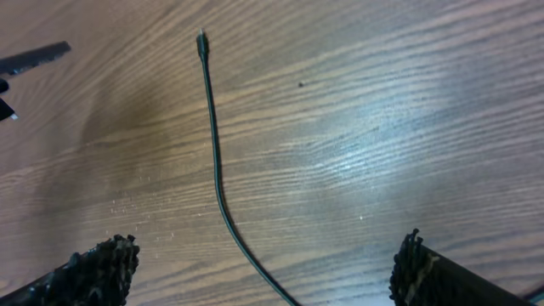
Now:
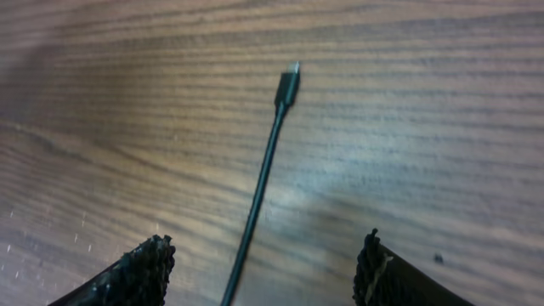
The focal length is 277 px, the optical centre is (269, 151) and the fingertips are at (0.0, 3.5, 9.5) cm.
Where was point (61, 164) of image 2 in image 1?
[116, 148]
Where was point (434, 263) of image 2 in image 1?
[299, 87]
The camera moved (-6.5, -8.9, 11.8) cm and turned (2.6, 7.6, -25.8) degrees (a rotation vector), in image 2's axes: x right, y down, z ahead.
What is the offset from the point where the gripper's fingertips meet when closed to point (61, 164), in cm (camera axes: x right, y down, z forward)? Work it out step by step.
Match in image 1: (116, 148)
Lens distortion: small
With the camera's turn undone = (116, 148) rotated by (-2.6, -7.6, 25.8) degrees = (82, 80)
Shift in y = 80 − 164 = -84 px
Pixels from centre = 80 − 151 = -71 px
Depth = (focal length × move down − pixels from centre × move ahead) ÷ shift = (277 × (-8.9) − (-71) × 11.8) ÷ (-84) = (-2465.3 − (-837.8)) ÷ (-84) = -1627.5 ÷ (-84) = 19.4 cm
Right of the camera ≈ -14.8 cm
Down from the camera ≈ 0.9 cm
Offset = (right, down, depth) − fingertips = (-14.8, 0.9, 19.4) − (0.0, 3.5, 9.5) = (-14.8, -2.6, 9.9) cm
Would the fingertips close on that exact spot? no
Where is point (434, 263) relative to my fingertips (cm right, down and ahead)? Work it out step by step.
Match in image 1: (299, 87)
Lens distortion: small
With the camera's turn undone = (299, 87) rotated by (-2.6, -7.6, 25.8) degrees = (285, 111)
Shift in y = 111 − 263 = -152 px
Pixels from centre = 111 − 151 = -40 px
Depth = (focal length × move down − pixels from centre × move ahead) ÷ shift = (277 × (-8.9) − (-40) × 11.8) ÷ (-152) = (-2465.3 − (-472)) ÷ (-152) = -1993.3 ÷ (-152) = 13.1 cm
Right of the camera = (x − centre x) × depth ÷ focal length = (434 − 269) × 13.1 ÷ 277 = 7.8 cm
Down from the camera = (y − centre y) × depth ÷ focal length = (263 − 151) × 13.1 ÷ 277 = 5.3 cm
Offset = (right, down, depth) − fingertips = (7.8, 5.3, 13.1) − (0.0, 3.5, 9.5) = (7.8, 1.8, 3.6) cm
Would the fingertips close on that exact spot? no
